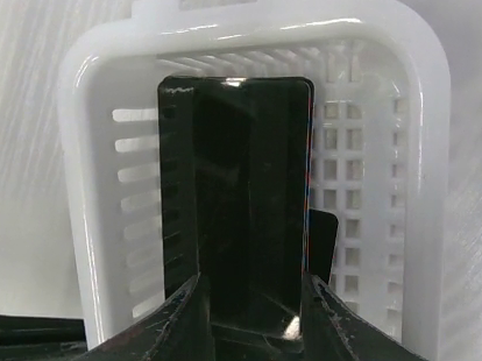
Sighting down the gripper, is the white slotted tray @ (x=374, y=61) within 37 mm of that line? Write 1 for yes and 0 for no.
=> 0
how far forward along the tool axis is the white slotted tray relative to the finger tips
=> 36 mm ahead.
